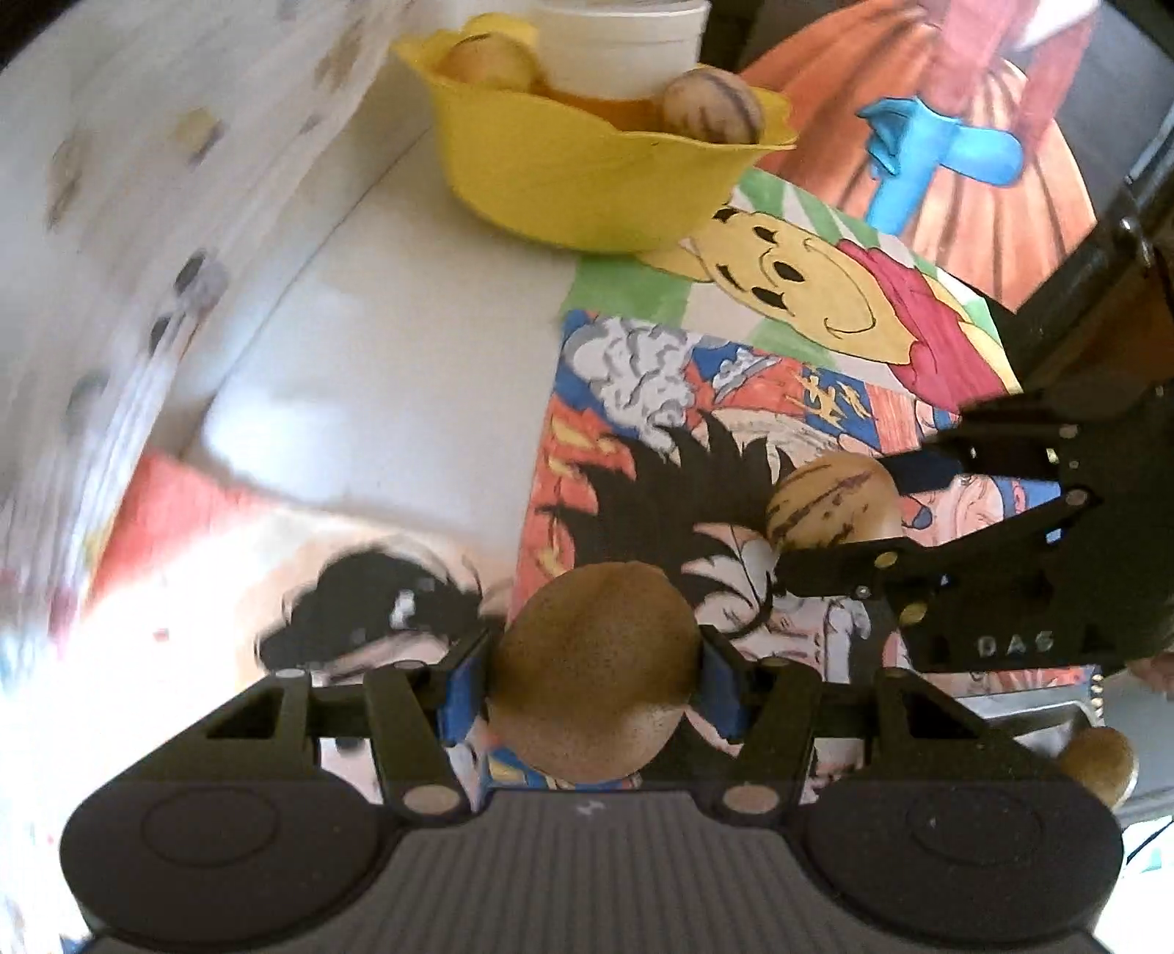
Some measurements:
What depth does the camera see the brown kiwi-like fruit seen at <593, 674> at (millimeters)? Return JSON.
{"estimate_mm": 120}
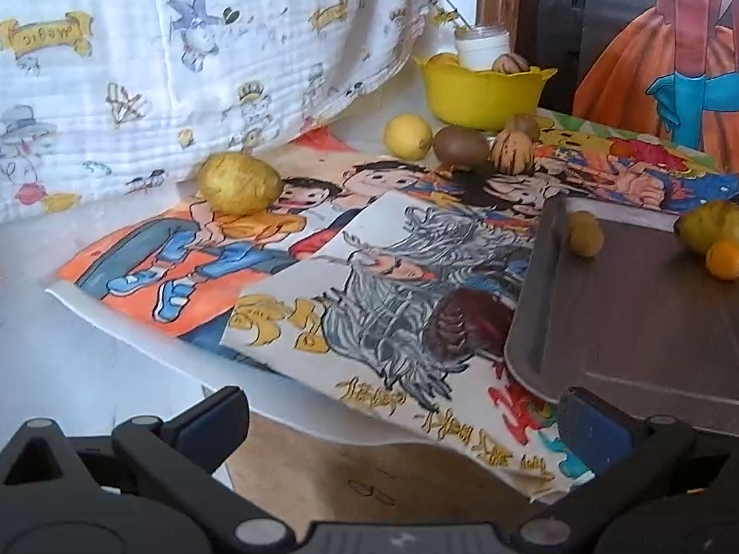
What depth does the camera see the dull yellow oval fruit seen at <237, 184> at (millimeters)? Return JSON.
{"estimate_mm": 366}
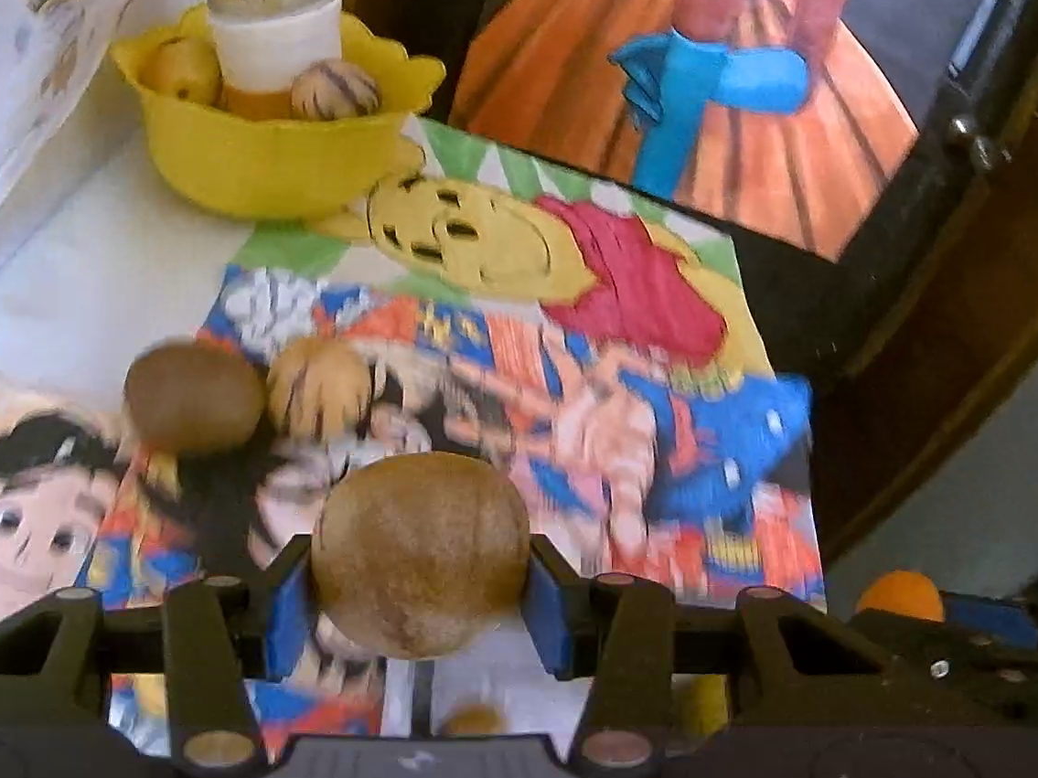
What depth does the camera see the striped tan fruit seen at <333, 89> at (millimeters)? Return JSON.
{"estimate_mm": 343}
